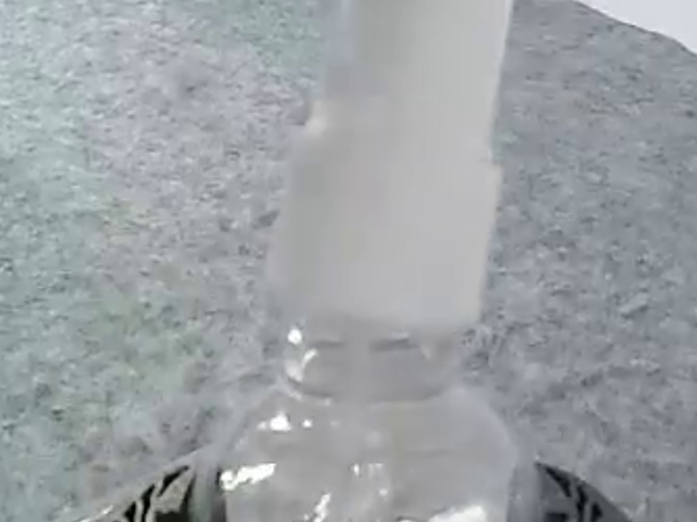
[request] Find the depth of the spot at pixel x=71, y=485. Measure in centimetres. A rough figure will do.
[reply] Approximately 26 centimetres.
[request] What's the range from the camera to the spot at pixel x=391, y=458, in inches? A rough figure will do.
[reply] Approximately 4 inches.
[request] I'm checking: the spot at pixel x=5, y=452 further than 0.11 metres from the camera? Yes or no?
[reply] Yes.
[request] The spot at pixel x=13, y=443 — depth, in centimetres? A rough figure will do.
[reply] Approximately 27 centimetres.
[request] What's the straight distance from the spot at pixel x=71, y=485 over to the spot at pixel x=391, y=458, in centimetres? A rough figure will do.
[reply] Approximately 17 centimetres.
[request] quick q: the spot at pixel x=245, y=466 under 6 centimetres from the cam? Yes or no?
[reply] No.
